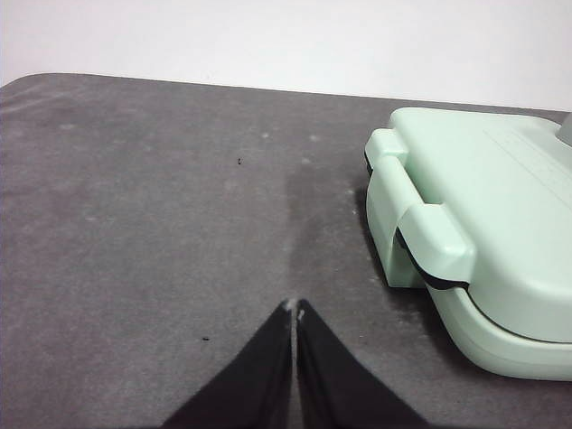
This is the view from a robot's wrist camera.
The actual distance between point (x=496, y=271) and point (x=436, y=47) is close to 571 millimetres.
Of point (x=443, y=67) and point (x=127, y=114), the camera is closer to point (x=127, y=114).
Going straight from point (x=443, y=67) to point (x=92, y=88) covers 557 millimetres.
